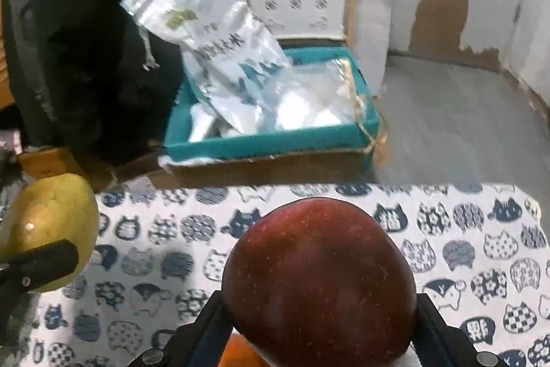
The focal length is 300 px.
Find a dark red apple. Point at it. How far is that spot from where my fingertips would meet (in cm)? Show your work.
Where the fingertips would meet: at (322, 304), depth ≈ 12.9 cm
Dark red apple: at (317, 287), depth ≈ 8.8 cm
Ahead = object depth - fingertip depth = 8.8 - 12.9 = -4.1 cm
Right of the fingertips ≈ -0.2 cm
Down from the fingertips ≈ -1.7 cm
Total distance = √(ahead² + right² + down²) = √((-4.1)² + (-0.2)² + (-1.7)²) = 4.4 cm
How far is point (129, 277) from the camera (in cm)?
28.7
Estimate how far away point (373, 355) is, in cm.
8.9
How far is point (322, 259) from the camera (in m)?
0.090
